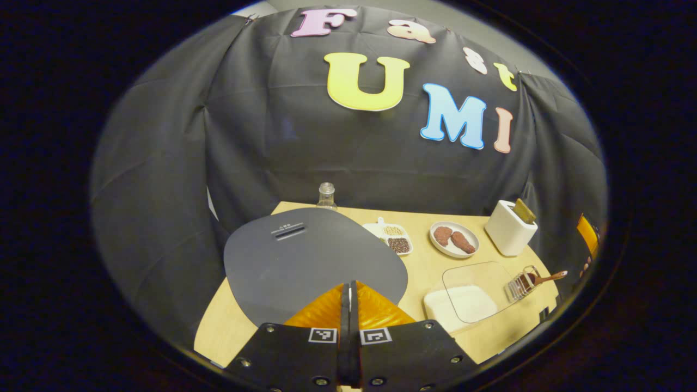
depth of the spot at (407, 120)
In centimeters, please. 63.7
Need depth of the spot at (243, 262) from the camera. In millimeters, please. 180
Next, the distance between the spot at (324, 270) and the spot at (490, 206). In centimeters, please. 121.7
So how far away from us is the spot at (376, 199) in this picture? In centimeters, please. 81.0
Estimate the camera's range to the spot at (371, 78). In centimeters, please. 55.2
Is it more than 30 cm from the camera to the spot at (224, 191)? yes
